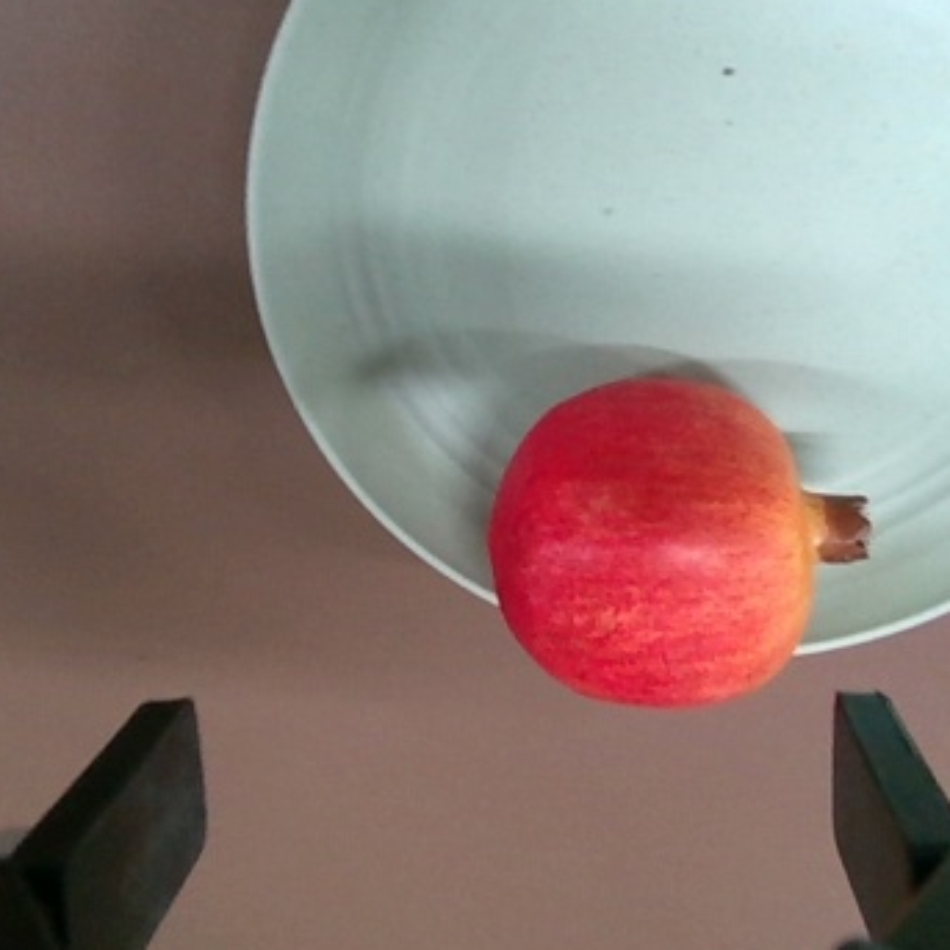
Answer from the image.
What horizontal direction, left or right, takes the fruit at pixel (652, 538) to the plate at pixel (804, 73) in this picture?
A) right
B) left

A

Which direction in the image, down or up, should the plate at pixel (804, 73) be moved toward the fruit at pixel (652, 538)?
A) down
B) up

A

